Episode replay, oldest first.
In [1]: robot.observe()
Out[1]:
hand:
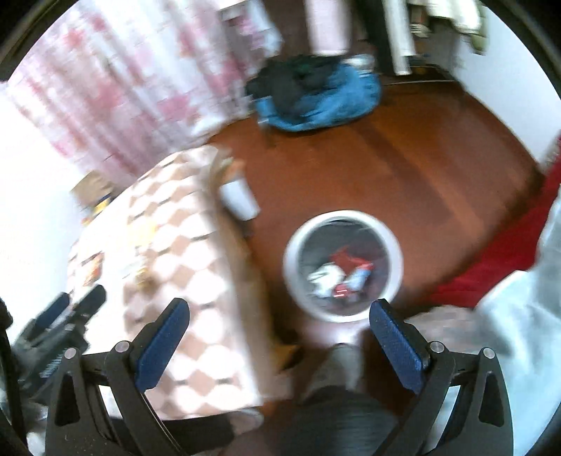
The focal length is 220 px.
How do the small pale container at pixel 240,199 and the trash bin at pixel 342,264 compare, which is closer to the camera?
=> The trash bin
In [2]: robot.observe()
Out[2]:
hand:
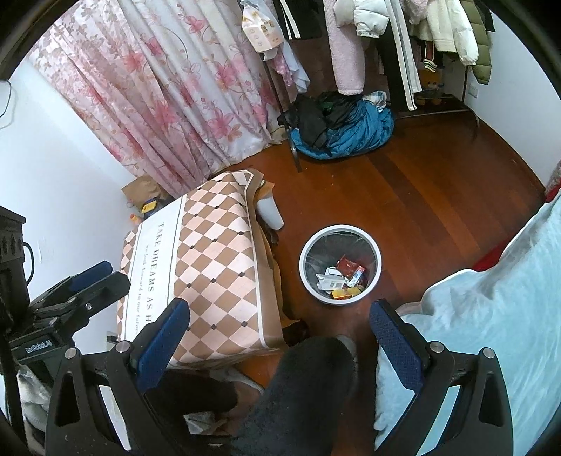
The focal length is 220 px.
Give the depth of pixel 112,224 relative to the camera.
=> 106.2 centimetres
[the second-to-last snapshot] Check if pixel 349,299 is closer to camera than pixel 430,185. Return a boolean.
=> True
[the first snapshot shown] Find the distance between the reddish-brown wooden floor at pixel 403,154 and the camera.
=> 79.5 centimetres
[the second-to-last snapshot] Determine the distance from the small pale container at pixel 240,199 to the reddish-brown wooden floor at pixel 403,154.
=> 72.4 centimetres
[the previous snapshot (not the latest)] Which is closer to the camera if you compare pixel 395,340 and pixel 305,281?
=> Pixel 395,340
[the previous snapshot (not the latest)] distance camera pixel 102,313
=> 35.3 centimetres
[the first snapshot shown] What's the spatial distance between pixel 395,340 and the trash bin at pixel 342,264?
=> 53.3 centimetres
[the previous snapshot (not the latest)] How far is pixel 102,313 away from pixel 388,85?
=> 162.2 centimetres
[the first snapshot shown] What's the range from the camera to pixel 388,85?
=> 92.7 centimetres
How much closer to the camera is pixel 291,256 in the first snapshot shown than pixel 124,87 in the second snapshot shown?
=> 17.4 centimetres
